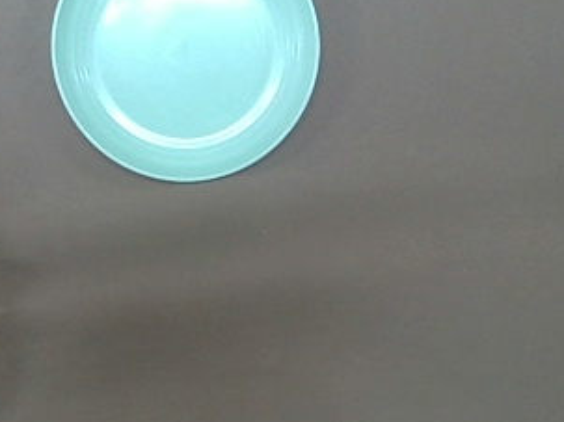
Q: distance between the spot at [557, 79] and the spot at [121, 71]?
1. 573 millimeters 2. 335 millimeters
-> 2
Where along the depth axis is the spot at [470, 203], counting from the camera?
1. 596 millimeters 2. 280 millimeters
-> 1
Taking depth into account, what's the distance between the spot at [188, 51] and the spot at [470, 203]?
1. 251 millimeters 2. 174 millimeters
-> 1
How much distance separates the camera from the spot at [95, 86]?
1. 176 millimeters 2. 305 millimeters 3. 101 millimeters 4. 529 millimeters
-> 4
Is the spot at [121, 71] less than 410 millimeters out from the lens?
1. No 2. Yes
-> 1
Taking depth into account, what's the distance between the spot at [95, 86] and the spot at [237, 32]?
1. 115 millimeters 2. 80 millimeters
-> 1
